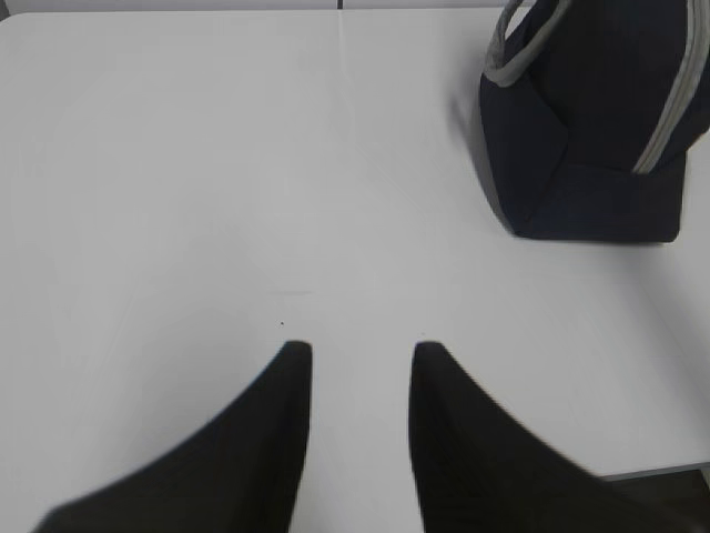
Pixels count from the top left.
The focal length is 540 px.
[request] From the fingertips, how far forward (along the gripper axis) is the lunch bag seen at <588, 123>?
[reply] 29.9 cm in the pointing direction.
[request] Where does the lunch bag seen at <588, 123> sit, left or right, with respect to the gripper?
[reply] The answer is right.
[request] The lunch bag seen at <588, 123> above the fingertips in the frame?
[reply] Yes.
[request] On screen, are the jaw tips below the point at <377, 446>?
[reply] No.
